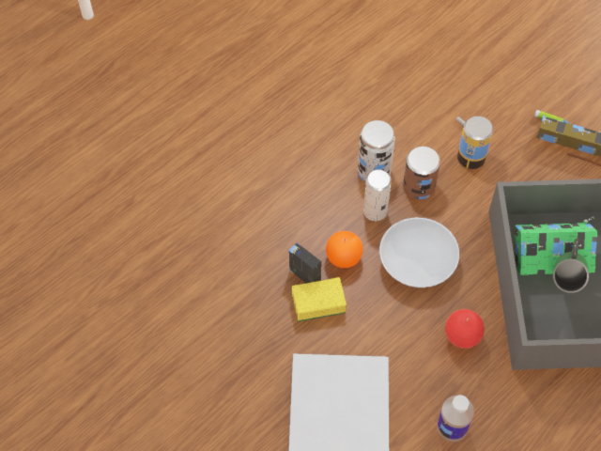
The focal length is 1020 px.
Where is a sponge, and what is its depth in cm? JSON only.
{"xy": [318, 299], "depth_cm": 211.9}
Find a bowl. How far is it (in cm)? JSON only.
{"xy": [419, 252], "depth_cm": 221.5}
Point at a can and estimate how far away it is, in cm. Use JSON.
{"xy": [377, 194], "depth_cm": 216.3}
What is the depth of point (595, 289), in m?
2.167
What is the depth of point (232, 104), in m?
2.429
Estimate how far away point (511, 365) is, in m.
2.082
